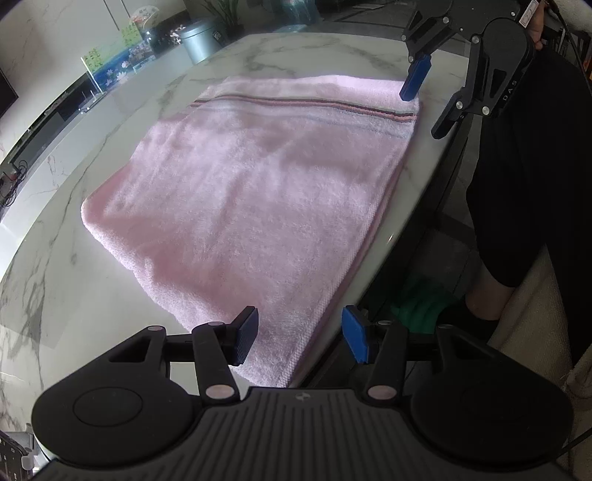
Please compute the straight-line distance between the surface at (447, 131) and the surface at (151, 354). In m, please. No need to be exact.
Looks like 0.27 m.
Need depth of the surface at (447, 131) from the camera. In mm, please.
The surface at (447, 131) sits about 216 mm away.
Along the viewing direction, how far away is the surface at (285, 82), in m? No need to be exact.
0.33 m or so.
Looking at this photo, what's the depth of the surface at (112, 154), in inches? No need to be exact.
The camera is 15 in from the surface at (112, 154).
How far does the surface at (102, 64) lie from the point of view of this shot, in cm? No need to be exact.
Roughly 103 cm from the viewpoint.
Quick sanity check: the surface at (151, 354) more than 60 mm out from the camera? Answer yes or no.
Yes
